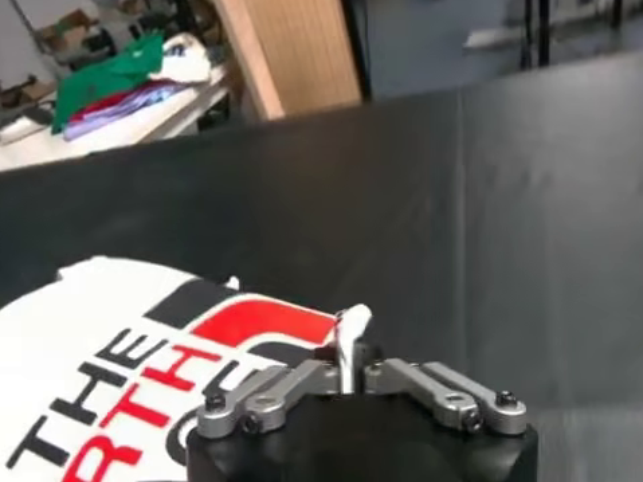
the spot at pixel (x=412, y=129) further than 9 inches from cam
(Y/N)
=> Y.
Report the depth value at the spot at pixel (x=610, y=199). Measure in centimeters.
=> The z-distance from the camera to the spot at pixel (x=610, y=199) is 26.9 centimeters.
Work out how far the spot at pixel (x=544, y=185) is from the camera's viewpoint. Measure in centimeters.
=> The camera is separated from the spot at pixel (x=544, y=185) by 29.9 centimeters.
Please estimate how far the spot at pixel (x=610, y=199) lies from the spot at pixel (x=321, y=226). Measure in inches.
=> The estimated distance from the spot at pixel (x=321, y=226) to the spot at pixel (x=610, y=199) is 7.6 inches.
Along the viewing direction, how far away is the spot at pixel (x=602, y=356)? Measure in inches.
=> The camera is separated from the spot at pixel (x=602, y=356) by 7.6 inches.
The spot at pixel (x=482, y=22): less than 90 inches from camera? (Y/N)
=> N.
